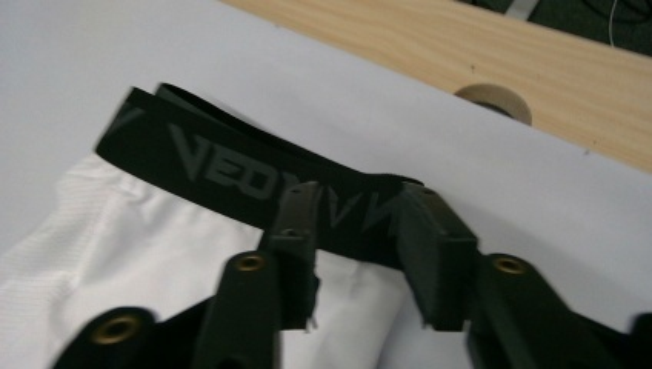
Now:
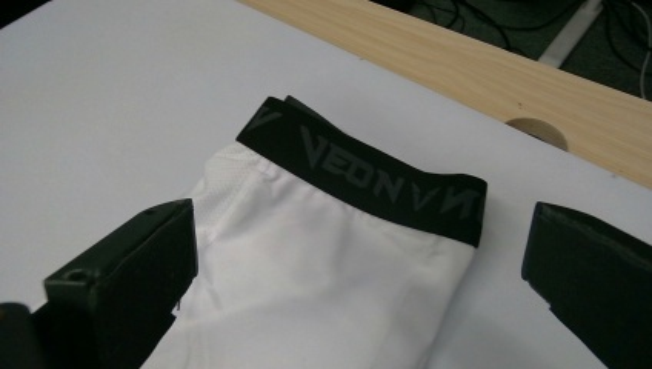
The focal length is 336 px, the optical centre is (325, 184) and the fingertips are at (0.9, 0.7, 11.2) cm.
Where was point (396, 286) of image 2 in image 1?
[316, 330]
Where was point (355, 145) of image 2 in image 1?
[251, 142]
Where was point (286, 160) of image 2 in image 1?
[155, 173]
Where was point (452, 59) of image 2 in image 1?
[392, 16]
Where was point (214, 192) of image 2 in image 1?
[65, 226]
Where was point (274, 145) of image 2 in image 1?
[137, 154]
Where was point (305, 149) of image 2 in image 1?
[179, 156]
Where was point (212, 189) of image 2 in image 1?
[62, 222]
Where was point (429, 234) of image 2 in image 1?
[349, 259]
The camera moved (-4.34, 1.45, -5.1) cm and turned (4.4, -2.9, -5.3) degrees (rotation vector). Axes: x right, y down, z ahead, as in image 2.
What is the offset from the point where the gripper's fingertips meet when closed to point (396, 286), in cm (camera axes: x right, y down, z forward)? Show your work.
In image 1: (316, 330)
Lens distortion: small
Without the rotation = (316, 330) rotated by (-4.4, 2.9, 5.3) degrees = (318, 361)
Parallax in x = 318 - 396 = -78 px
Pixels from centre = 318 - 325 = -7 px
Depth = (focal length * move right - pixels from centre * move ahead) / parallax = (336 * (-4.34) - (-7) * (-5.1)) / (-78) = (-1458.24 - 35.7) / (-78) = -1493.94 / (-78) = 19.2 cm
Right of the camera = (x - centre x) * depth / focal length = (396 - 325) * 19.2 / 336 = 4.1 cm
Down from the camera = (y - centre y) * depth / focal length = (286 - 184) * 19.2 / 336 = 5.8 cm
Offset = (right, down, depth) - fingertips = (4.1, 5.8, 19.2) - (0.9, 0.7, 11.2) = (3.2, 5.1, 8.0) cm
Between the fingers? no
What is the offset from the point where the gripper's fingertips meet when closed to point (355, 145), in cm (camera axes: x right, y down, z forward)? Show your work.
In image 1: (251, 142)
Lens distortion: small
Without the rotation = (251, 142) rotated by (-4.4, 2.9, 5.3) degrees = (272, 163)
Parallax in x = 272 - 355 = -83 px
Pixels from centre = 272 - 325 = -53 px
Depth = (focal length * move right - pixels from centre * move ahead) / parallax = (336 * (-4.34) - (-53) * (-5.1)) / (-83) = (-1458.24 - 270.3) / (-83) = -1728.54 / (-83) = 20.8 cm
Right of the camera = (x - centre x) * depth / focal length = (355 - 325) * 20.8 / 336 = 1.9 cm
Down from the camera = (y - centre y) * depth / focal length = (145 - 184) * 20.8 / 336 = -2.4 cm
Offset = (right, down, depth) - fingertips = (1.9, -2.4, 20.8) - (0.9, 0.7, 11.2) = (1.0, -3.1, 9.6) cm
Between the fingers? no
